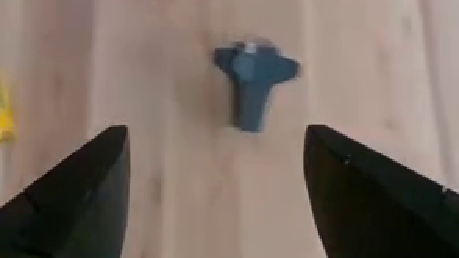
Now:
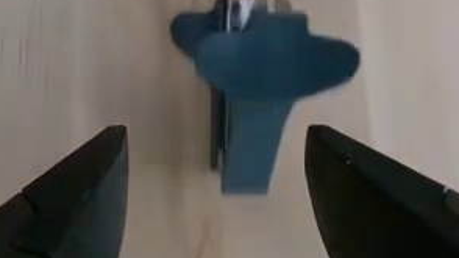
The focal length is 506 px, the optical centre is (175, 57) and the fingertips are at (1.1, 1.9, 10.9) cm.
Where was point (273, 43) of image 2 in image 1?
[263, 60]
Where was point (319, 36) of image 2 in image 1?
[284, 57]
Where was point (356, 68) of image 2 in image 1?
[302, 72]
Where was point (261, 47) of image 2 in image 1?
[261, 60]
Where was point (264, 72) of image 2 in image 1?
[258, 74]
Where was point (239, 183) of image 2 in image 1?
[247, 126]
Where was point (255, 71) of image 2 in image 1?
[258, 69]
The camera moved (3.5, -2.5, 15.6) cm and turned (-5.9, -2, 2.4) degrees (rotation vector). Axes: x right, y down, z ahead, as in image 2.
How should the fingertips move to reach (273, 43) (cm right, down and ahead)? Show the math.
Same point in image 1: (263, 60)
Lens distortion: small
Without the rotation = (263, 60) rotated by (5.9, 2, -2.4) degrees = (281, 3)
Parallax in y = 3 − 43 = -40 px
Pixels from centre = 3 − 57 = -54 px
Depth = (focal length × move down − pixels from centre × move ahead) / parallax = (506 × (-2.5) − (-54) × 15.6) / (-40) = (-1265 − (-842.4)) / (-40) = -422.6 / (-40) = 10.6 cm
Right of the camera = (x − centre x) × depth / focal length = (273 − 175) × 10.6 / 506 = 2.1 cm
Down from the camera = (y − centre y) × depth / focal length = (43 − 57) × 10.6 / 506 = -0.3 cm
From the fingertips = (right, down, depth) − fingertips = (2.1, -0.3, 10.6) − (1.1, 1.9, 10.9) = (1.0, -2.2, -0.3) cm
Between the fingers? no
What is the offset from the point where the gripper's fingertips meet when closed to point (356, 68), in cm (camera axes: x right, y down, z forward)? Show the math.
Same point in image 1: (302, 72)
Lens distortion: small
Without the rotation = (302, 72) rotated by (5.9, 2, -2.4) degrees = (321, 14)
Parallax in y = 14 − 68 = -54 px
Pixels from centre = 14 − 57 = -43 px
Depth = (focal length × move down − pixels from centre × move ahead) / parallax = (506 × (-2.5) − (-43) × 15.6) / (-54) = (-1265 − (-670.8)) / (-54) = -594.2 / (-54) = 11.0 cm
Right of the camera = (x − centre x) × depth / focal length = (356 − 175) × 11.0 / 506 = 3.9 cm
Down from the camera = (y − centre y) × depth / focal length = (68 − 57) × 11.0 / 506 = 0.2 cm
From the fingertips = (right, down, depth) − fingertips = (3.9, 0.2, 11.0) − (1.1, 1.9, 10.9) = (2.8, -1.7, 0.1) cm
Between the fingers? maybe
